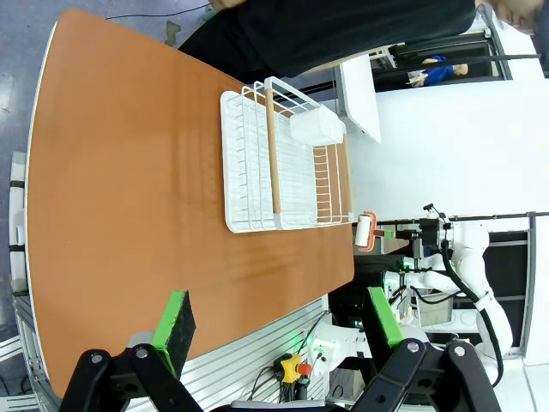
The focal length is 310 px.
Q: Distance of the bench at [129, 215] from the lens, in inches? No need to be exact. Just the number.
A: 17
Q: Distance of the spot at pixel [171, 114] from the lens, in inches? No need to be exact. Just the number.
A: 20
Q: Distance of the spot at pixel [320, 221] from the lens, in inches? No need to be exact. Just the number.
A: 40
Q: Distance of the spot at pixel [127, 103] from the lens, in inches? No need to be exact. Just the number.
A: 17
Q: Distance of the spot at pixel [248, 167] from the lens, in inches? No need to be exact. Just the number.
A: 27
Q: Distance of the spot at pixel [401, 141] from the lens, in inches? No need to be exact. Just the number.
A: 88
